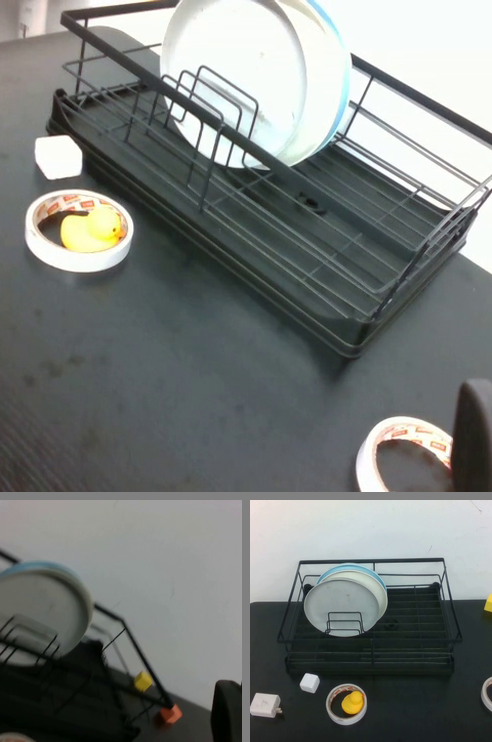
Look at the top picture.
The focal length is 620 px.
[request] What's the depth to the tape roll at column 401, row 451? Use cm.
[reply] The z-distance from the camera to the tape roll at column 401, row 451 is 48.9 centimetres.
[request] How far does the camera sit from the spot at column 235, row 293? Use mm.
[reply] The spot at column 235, row 293 lies at roughly 570 millimetres from the camera.
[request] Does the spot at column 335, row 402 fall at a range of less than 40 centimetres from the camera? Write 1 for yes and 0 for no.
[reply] 0
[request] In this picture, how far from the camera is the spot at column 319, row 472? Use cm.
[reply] The spot at column 319, row 472 is at a depth of 45.4 centimetres.
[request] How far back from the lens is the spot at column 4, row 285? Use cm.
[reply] The estimated depth of the spot at column 4, row 285 from the camera is 49.9 centimetres.
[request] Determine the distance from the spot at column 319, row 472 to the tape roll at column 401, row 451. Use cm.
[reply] Going straight from the spot at column 319, row 472 to the tape roll at column 401, row 451 covers 7.7 centimetres.
